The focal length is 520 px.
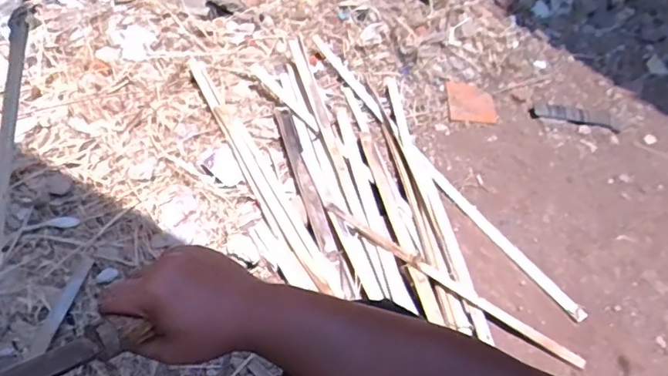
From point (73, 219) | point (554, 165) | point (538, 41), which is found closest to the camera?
point (73, 219)

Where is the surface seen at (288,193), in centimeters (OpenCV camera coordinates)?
(-9.4, 1.2, 107.0)

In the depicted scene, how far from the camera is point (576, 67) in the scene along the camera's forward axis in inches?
62.59

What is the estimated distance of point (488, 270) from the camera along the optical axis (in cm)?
106.4

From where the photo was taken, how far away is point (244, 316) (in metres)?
0.41

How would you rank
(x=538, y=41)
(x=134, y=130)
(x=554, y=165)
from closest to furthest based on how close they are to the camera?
(x=134, y=130), (x=554, y=165), (x=538, y=41)

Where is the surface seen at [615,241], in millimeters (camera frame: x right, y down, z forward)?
(615, 117, 1143)

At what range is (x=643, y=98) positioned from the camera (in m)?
1.60

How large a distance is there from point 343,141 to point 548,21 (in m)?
1.09

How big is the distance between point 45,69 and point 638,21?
199.4 centimetres

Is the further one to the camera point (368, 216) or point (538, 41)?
point (538, 41)

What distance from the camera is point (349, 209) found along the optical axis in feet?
3.45

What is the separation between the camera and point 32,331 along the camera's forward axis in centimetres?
87.0

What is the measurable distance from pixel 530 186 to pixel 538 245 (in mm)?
172

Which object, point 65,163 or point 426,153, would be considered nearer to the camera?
point 65,163

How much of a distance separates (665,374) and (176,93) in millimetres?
1167

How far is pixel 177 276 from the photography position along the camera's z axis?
0.41 metres

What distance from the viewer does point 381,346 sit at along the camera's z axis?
401mm

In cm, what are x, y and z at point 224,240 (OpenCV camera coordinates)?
(-21.3, 10.1, 101.4)

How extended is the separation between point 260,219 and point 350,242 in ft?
0.63

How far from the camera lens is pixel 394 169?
118.8cm

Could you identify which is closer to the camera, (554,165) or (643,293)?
(643,293)

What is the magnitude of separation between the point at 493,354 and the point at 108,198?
2.809 ft
